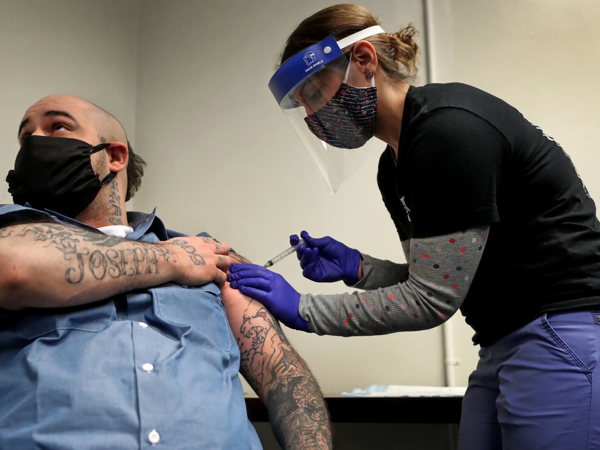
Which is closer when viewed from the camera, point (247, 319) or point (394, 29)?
point (247, 319)

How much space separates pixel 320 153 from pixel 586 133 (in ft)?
4.34

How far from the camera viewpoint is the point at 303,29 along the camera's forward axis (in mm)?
1489

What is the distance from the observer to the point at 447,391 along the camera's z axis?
2.12 m

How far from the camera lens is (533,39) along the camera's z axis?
250cm

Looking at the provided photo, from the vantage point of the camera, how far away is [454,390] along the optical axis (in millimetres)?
2123

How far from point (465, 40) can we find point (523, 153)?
60.0 inches

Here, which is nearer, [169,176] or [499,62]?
[499,62]

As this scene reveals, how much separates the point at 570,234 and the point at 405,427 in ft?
4.84

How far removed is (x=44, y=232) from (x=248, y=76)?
2.08 m

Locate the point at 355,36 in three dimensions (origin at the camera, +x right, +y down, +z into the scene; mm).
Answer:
(137, -473, 1428)

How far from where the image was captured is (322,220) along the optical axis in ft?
8.75

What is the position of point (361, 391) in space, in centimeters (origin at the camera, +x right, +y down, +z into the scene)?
(24, 65, 223)

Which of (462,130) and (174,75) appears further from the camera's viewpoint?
(174,75)

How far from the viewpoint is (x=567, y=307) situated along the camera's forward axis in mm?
1201

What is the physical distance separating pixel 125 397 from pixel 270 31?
236cm

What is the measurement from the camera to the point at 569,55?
8.05 ft

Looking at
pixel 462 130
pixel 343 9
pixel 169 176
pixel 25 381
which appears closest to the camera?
pixel 25 381

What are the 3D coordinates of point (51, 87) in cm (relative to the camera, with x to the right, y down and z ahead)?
(-117, -64, 258)

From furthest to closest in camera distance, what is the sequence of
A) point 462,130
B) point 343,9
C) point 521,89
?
point 521,89 → point 343,9 → point 462,130

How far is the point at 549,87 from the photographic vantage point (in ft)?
8.06

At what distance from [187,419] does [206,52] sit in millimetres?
2458

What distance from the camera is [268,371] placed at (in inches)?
52.7
